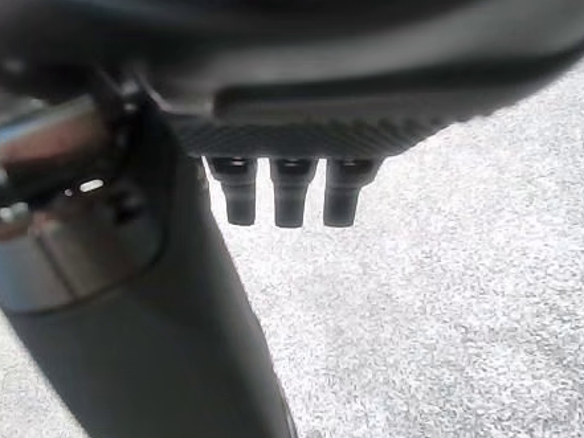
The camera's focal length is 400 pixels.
**please estimate depth for pixel (419, 193)
Tell me briefly.**
About 50.5 centimetres.

**Judging from the image, how far is pixel (119, 113) from pixel (145, 282)? Tell me briefly.**
Roughly 2.4 centimetres.

**Nearer to camera: pixel (145, 282), or pixel (538, 191)? Tell me briefly.**
I'd say pixel (145, 282).

**How far away does pixel (511, 375) sit from the point where this was shot? Tell me briefly.**
About 40.4 centimetres.

**Give me the range from the camera to pixel (119, 113). Tell me briefly.**
Approximately 5.3 centimetres.

**Pixel (333, 422) or pixel (184, 338), which one's closer? Tell me briefly.**
Pixel (184, 338), it seems.

